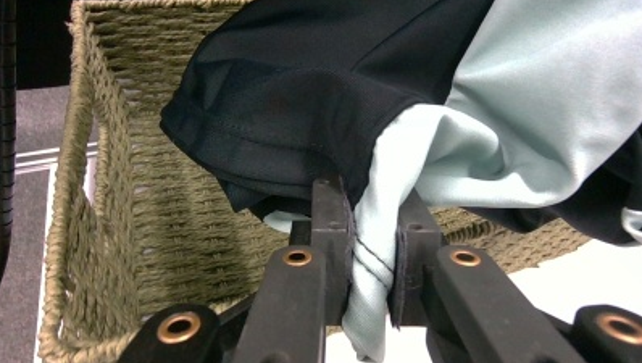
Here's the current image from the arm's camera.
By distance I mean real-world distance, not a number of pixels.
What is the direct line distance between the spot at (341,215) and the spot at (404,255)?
1.7 cm
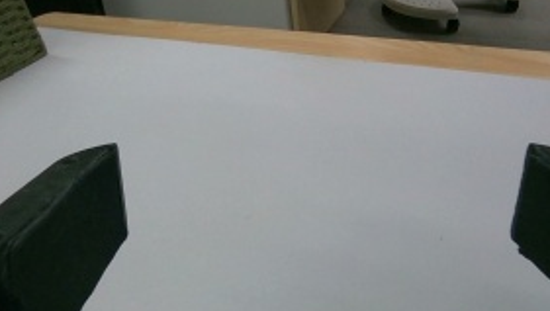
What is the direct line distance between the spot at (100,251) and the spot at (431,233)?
21.1 cm
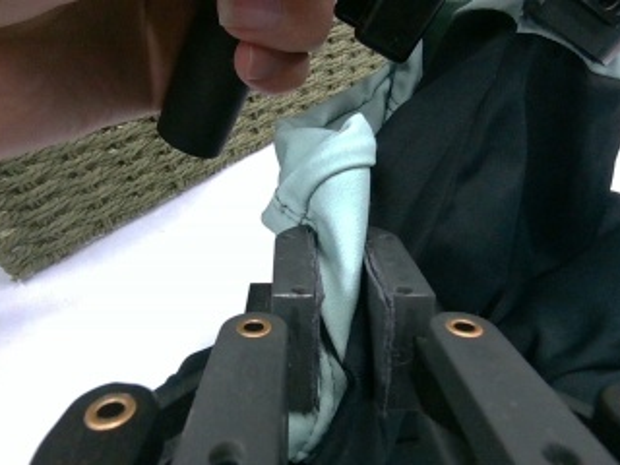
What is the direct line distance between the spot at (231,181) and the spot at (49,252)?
12.6 cm
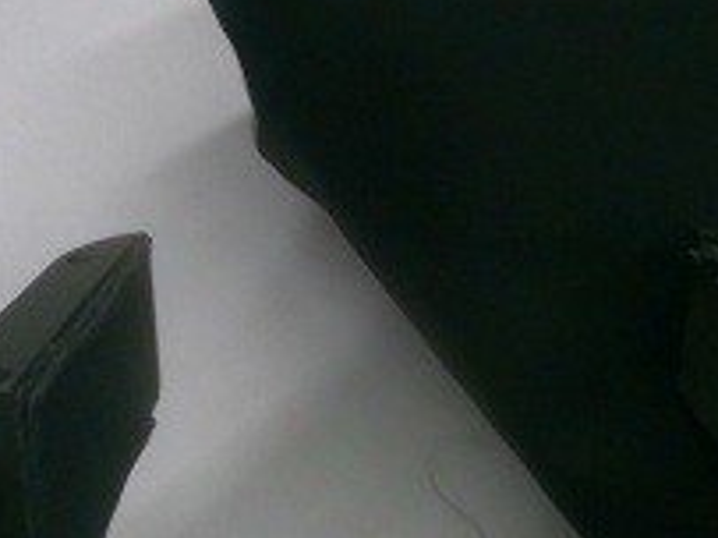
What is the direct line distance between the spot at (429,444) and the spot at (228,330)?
4.4 cm
